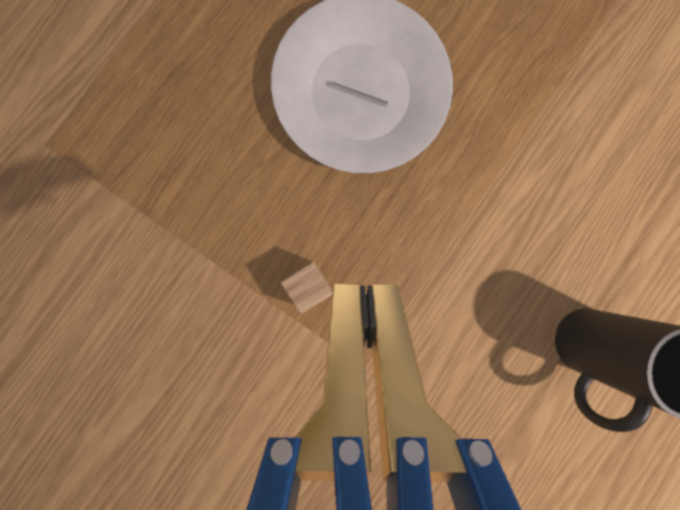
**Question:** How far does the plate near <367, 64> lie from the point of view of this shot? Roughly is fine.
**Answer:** 30 cm

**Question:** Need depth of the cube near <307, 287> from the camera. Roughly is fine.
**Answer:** 26 cm

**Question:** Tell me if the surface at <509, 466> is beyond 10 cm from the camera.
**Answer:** yes

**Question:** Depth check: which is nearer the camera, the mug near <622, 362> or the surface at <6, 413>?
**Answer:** the mug near <622, 362>

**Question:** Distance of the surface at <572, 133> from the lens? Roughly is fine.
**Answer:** 31 cm

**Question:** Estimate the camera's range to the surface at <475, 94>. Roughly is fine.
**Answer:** 30 cm

